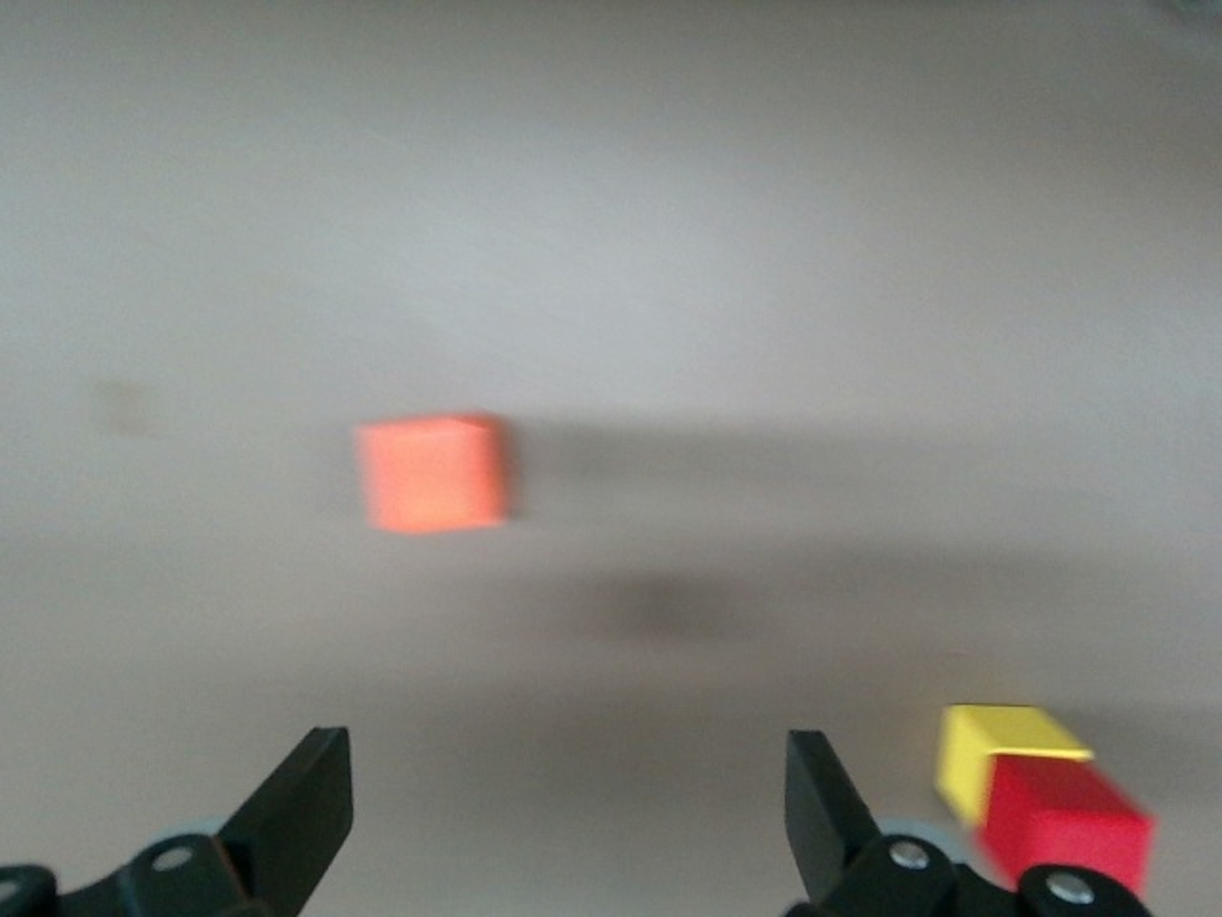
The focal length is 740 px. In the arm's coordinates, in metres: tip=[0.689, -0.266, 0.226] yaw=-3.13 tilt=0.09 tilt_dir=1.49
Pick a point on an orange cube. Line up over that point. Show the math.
Orange cube: at (434, 474)
Where the gripper would land: (601, 507)
Error right in the picture ~ -0.076 m
Error up in the picture ~ 0.027 m
Picture right, in the arm's axes = (cos(yaw), sin(yaw)) = (cos(-3.13), sin(-3.13)) = (-1.000, -0.012)
Picture up, in the arm's axes = (-sin(yaw), cos(yaw)) = (0.012, -1.000)
Move = error right * picture right + error up * picture up = -0.076 * (-1.000, -0.012) + 0.027 * (0.012, -1.000) = (0.076, -0.026) m
Goal = tip + move = (0.689, -0.266) + (0.076, -0.026) = (0.765, -0.292) m
Distance to move = sqrt(0.076**2 + (-0.026)**2) = 0.080 m
Lined up before the move (within 0.02 m)? 0.080 >= 0.02, so no
